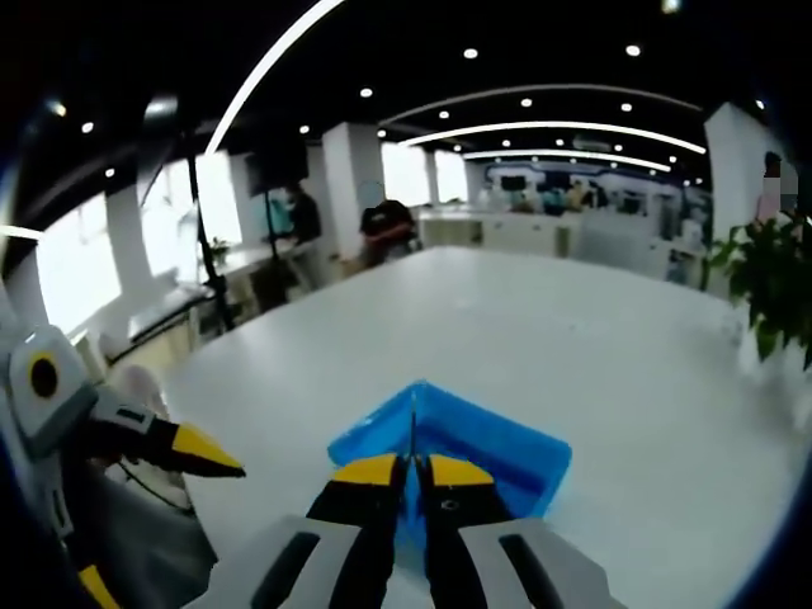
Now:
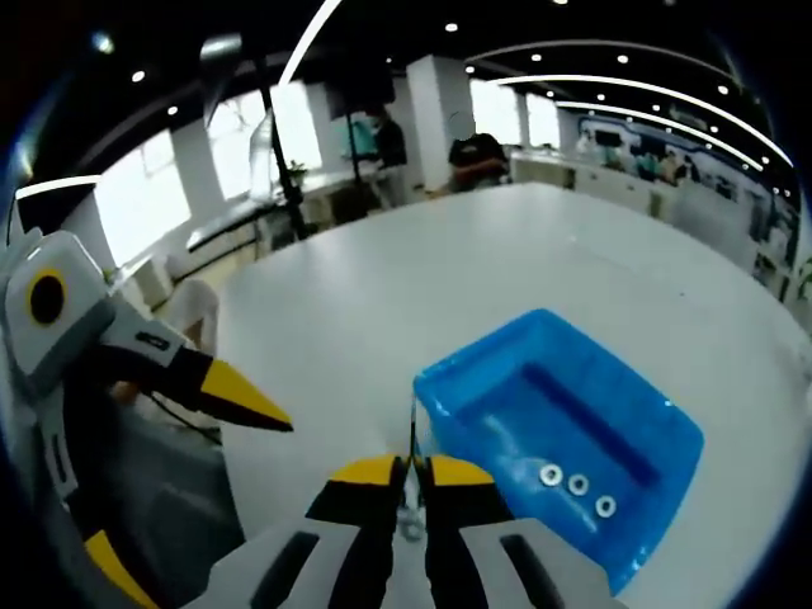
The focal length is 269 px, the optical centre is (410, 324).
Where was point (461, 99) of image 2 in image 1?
[372, 166]
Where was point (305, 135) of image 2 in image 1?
[226, 210]
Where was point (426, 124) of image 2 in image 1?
[339, 194]
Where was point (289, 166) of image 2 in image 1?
[212, 244]
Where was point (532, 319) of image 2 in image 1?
[413, 388]
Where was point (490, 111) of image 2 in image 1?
[400, 173]
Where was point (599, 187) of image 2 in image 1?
[504, 234]
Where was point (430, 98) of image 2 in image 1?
[343, 167]
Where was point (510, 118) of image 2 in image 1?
[420, 178]
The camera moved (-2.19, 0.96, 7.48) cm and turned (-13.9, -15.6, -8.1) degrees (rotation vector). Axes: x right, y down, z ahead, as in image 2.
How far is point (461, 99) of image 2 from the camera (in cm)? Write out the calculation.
Same point in image 1: (372, 166)
Lens distortion: too large to triangulate
Depth by eye ≈ 264.7 cm
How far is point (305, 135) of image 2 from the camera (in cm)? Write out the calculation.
Same point in image 1: (226, 210)
Lens distortion: too large to triangulate
Depth by eye ≈ 284.4 cm
